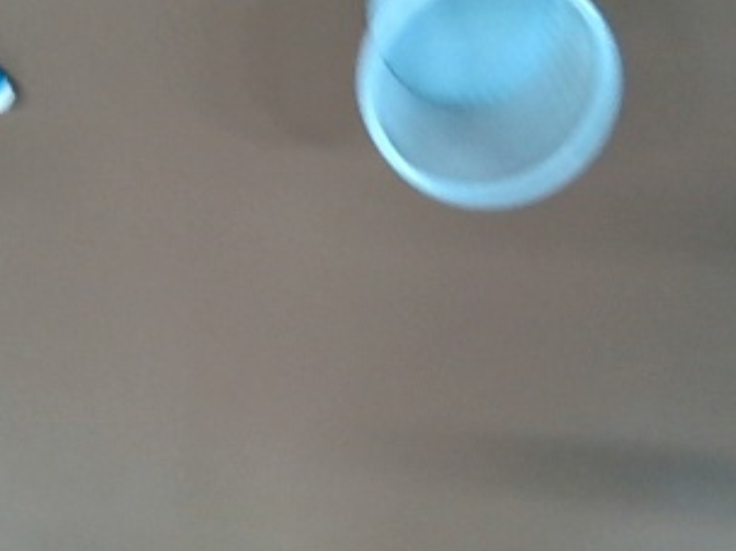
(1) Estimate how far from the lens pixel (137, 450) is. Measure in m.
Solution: 0.540
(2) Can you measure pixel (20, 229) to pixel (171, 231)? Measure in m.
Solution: 0.076
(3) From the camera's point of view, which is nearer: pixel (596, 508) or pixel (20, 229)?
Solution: pixel (20, 229)
